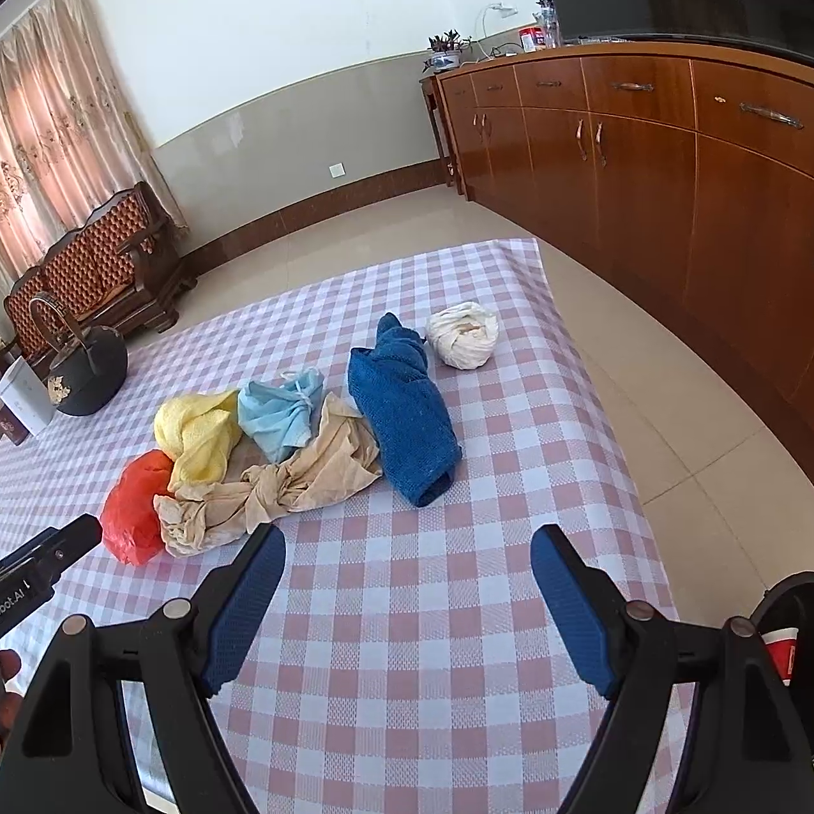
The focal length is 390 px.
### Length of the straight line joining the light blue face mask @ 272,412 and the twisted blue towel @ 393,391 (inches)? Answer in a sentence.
The distance from the light blue face mask @ 272,412 to the twisted blue towel @ 393,391 is 3.5 in.

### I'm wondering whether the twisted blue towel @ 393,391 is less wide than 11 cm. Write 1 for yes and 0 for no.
1

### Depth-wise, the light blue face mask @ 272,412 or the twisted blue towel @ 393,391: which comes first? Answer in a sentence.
Comparing the light blue face mask @ 272,412 and the twisted blue towel @ 393,391, the smaller distance from the camera belongs to the twisted blue towel.

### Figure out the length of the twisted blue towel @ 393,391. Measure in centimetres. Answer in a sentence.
The length of the twisted blue towel @ 393,391 is about 10.3 cm.

